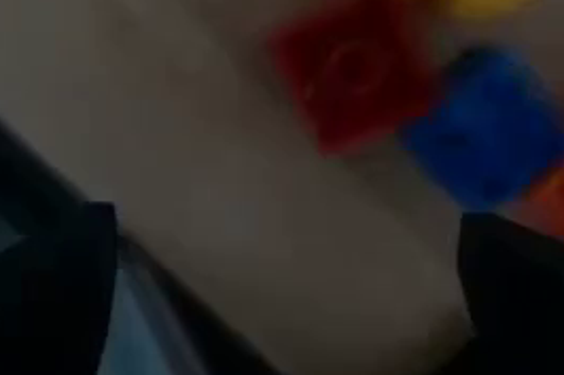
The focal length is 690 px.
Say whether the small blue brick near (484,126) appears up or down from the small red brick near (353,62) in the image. down
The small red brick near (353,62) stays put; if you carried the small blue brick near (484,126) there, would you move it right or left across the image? left
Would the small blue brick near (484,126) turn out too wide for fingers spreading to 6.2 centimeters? no
